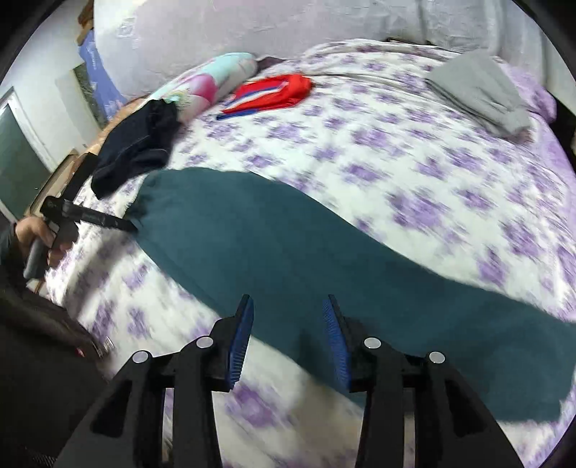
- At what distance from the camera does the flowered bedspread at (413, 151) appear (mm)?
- 275 millimetres.
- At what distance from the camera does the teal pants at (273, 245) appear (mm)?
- 225 millimetres.
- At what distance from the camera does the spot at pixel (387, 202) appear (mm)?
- 235 millimetres.
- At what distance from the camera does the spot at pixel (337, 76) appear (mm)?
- 469 millimetres.
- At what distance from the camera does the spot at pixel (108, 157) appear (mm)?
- 366 millimetres.
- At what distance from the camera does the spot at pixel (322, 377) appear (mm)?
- 149 millimetres.
